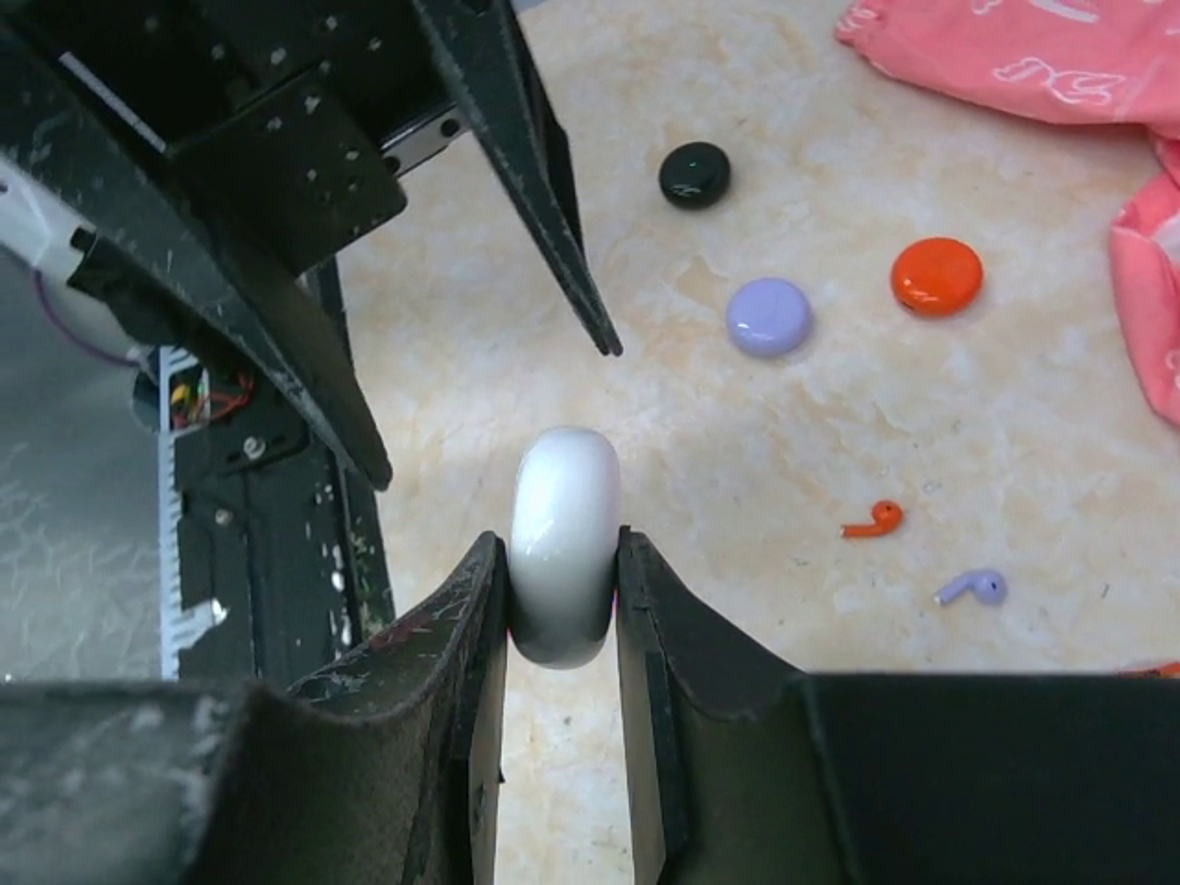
Q: Of the two, the speckled worktop and the glossy white pebble-shaped case, which is closest to the camera? Answer in JSON.
A: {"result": "glossy white pebble-shaped case"}
Q: For this image, determine the depth of the crumpled pink cloth. Answer in millimeters. Roughly is fine. Answer in JSON.
A: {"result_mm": 447}
Q: How long is it, the glossy white pebble-shaped case in millimeters? Roughly is fine. Answer in JSON.
A: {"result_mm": 45}
Q: Find the true width of the glossy white pebble-shaped case. Answer in millimeters. Roughly is fine. Answer in JSON.
A: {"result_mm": 19}
